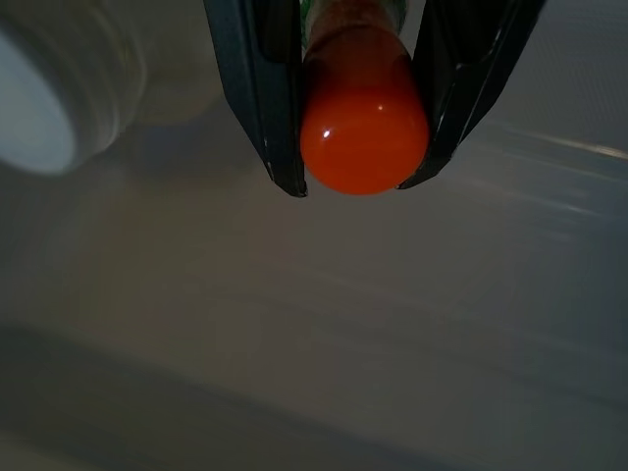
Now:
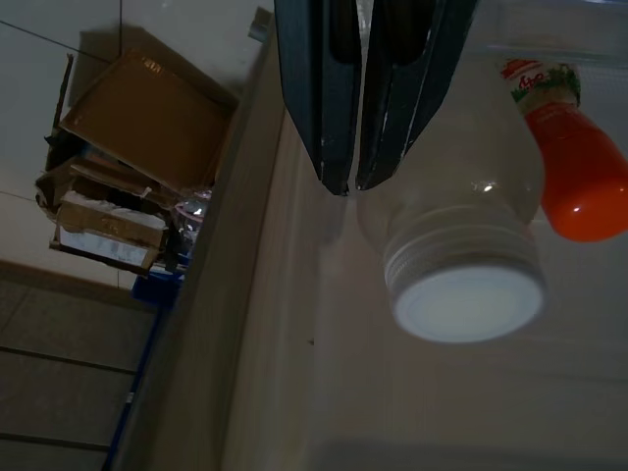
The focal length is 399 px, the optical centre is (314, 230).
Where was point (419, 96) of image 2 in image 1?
on the gripper
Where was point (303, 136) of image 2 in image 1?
on the gripper
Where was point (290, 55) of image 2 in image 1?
on the gripper
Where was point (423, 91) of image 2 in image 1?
on the gripper
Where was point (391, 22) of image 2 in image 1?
on the gripper
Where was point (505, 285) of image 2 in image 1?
moved
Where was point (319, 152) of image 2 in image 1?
on the gripper
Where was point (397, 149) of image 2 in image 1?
on the gripper
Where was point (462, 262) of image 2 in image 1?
moved
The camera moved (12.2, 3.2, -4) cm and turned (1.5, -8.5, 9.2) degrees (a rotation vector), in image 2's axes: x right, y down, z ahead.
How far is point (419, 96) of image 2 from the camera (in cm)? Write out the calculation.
In image 1: it moves with the camera, so can't triangulate
Estimated depth ~ 7.1 cm
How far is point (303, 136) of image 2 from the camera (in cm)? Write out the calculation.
In image 1: it moves with the camera, so can't triangulate
Estimated depth ~ 7.7 cm
